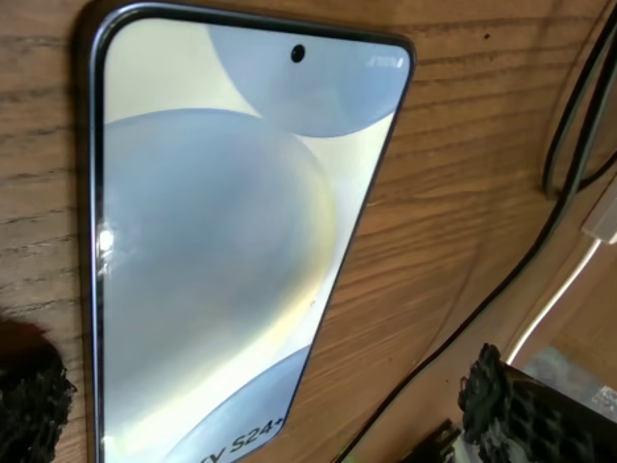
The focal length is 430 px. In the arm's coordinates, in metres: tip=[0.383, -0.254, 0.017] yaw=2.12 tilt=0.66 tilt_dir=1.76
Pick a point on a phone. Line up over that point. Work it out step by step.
Phone: at (239, 104)
Going straight down, the gripper lands at: (216, 314)
Gap right in the picture: about 0.010 m
Gap up in the picture: about 0.054 m
Picture right, in the arm's axes = (cos(yaw), sin(yaw)) = (cos(2.12), sin(2.12)) = (-0.522, 0.853)
Picture up, in the arm's axes = (-sin(yaw), cos(yaw)) = (-0.853, -0.522)
Move = gap right * picture right + gap up * picture up = 0.010 * (-0.522, 0.853) + 0.054 * (-0.853, -0.522) = (-0.051, -0.020) m
Goal = tip + move = (0.383, -0.254) + (-0.051, -0.020) = (0.332, -0.274) m
Length of the move = sqrt((-0.051)^2 + (-0.020)^2) = 0.055 m
Lined up already (within 0.02 m)? 0.055 >= 0.02, so no
